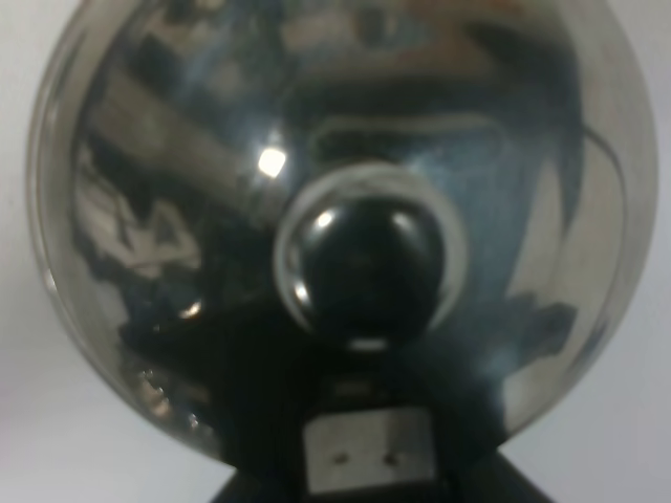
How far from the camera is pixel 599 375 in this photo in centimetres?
30.2

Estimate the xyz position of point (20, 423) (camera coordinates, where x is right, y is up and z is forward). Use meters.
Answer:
(-0.119, -0.064, 0.242)

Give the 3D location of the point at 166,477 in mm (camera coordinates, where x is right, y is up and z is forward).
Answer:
(-85, -111, 319)

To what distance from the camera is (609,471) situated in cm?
30.6

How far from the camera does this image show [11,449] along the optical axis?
0.811ft

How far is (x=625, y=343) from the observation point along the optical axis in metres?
0.295

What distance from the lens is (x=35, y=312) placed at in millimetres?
214

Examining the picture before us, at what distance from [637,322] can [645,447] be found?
60 millimetres

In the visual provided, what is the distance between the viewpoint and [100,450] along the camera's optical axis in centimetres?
28.0

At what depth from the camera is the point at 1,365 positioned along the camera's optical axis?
219 mm

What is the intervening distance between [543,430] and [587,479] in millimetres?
29

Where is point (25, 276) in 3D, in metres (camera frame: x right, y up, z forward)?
(-0.098, -0.007, 0.203)

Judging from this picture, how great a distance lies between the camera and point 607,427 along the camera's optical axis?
0.303 m

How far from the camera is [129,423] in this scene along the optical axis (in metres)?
0.281

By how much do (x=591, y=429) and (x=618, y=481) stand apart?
0.027m

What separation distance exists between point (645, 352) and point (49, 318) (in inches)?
9.81

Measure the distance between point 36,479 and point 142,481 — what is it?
57mm

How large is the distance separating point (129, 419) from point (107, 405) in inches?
0.70
